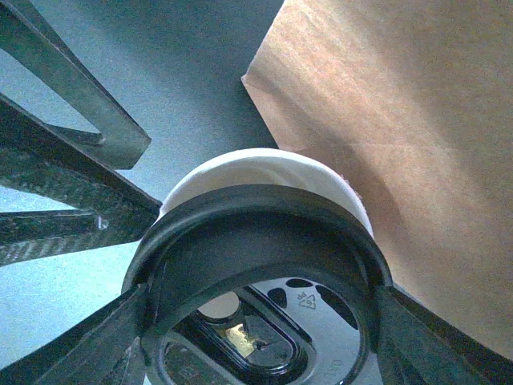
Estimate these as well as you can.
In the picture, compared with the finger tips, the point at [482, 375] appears lower.
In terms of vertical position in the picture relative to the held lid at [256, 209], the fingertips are further down.
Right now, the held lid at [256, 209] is 1.2 in from the gripper tips.
